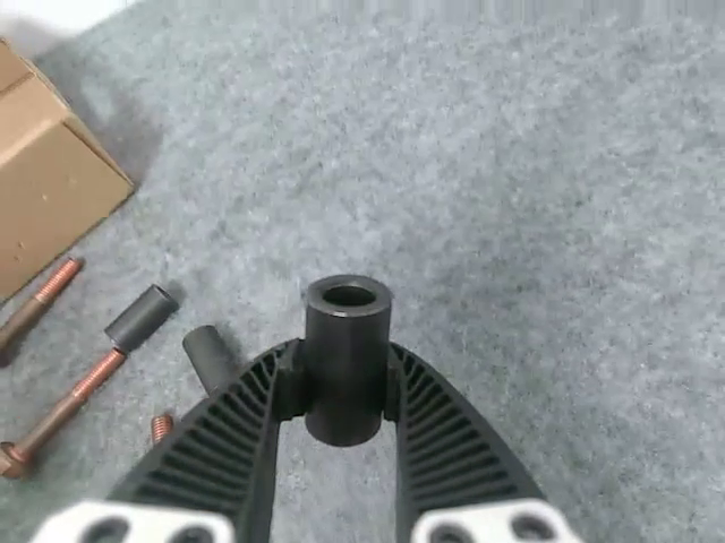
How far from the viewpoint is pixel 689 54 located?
0.283 meters

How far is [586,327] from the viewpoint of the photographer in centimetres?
23.0

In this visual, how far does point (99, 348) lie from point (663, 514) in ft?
0.909

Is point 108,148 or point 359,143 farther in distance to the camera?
point 108,148

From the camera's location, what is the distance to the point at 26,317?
287 millimetres

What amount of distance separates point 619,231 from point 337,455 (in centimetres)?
17.0

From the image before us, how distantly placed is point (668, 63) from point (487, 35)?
0.344ft

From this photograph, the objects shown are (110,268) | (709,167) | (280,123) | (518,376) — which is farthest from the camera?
(280,123)

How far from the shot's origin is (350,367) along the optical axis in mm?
116

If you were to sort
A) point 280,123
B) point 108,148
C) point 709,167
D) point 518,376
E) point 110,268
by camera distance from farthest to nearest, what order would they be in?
point 108,148
point 280,123
point 110,268
point 709,167
point 518,376

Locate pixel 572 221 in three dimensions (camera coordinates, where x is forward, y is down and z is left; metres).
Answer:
(0.254, -0.025, -0.099)

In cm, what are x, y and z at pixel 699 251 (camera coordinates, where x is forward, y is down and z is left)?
(23.5, -0.9, -14.9)

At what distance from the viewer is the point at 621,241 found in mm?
245

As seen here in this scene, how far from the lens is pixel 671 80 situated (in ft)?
0.913

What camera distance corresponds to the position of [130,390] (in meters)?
0.264

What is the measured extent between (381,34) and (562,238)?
0.623 ft

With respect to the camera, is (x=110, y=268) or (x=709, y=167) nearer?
(x=709, y=167)

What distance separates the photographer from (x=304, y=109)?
32.6 cm

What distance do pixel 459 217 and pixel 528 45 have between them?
0.414 feet

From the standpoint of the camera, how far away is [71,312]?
294 mm

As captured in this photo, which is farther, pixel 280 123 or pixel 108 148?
pixel 108 148

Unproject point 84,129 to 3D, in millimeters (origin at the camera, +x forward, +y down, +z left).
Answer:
(272, -75, 153)

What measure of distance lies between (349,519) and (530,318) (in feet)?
0.391
